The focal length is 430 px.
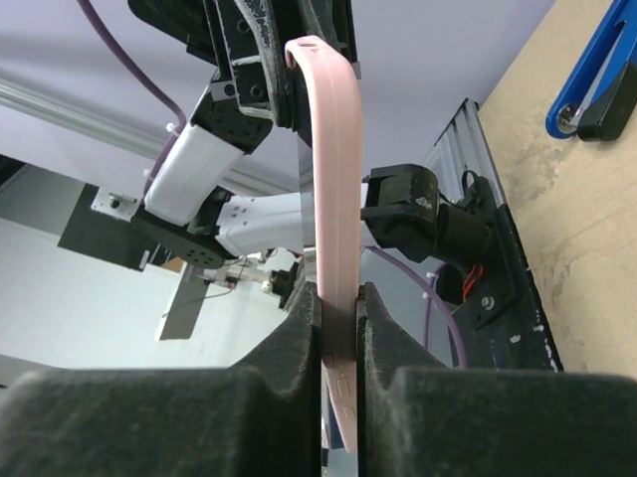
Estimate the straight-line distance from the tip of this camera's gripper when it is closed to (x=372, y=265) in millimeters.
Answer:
700

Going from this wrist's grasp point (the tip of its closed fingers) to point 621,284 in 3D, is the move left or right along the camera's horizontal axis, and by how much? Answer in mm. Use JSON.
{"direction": "right", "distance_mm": 215}

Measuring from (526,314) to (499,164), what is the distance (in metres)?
0.22

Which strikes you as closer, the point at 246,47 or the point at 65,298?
the point at 246,47

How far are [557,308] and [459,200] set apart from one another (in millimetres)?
238

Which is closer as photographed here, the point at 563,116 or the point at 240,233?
the point at 563,116

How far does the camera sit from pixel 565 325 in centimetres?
34.2

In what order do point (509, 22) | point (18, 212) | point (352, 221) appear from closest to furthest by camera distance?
point (352, 221), point (509, 22), point (18, 212)

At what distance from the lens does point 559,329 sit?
0.35 metres

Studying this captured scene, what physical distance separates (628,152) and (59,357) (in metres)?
2.86

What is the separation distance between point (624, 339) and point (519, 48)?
47.3 centimetres

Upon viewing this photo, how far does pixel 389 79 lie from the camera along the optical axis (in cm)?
66.4

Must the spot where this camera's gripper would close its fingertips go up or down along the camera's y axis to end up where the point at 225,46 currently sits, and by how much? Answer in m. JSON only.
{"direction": "up", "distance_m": 0.113}

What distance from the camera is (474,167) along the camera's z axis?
584mm

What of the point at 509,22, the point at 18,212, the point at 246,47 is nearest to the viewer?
the point at 246,47

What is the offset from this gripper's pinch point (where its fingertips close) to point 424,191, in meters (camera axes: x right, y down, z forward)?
(0.101, -0.066, 0.288)

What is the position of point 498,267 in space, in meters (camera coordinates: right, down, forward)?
(0.187, 0.031, 0.438)

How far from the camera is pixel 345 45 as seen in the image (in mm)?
220

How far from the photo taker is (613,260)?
31.5 cm

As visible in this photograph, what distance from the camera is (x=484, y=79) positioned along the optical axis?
25.25 inches

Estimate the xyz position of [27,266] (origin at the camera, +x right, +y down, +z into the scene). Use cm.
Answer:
(-180.7, 17.8, 278.1)

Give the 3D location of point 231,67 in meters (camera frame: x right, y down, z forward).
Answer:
(-0.043, -0.085, 0.219)

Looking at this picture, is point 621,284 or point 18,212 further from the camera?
point 18,212

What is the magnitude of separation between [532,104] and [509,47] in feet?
0.51

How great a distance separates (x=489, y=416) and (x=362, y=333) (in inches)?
2.61

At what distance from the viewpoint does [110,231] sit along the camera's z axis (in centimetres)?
121.4

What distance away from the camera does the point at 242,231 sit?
1.677 feet
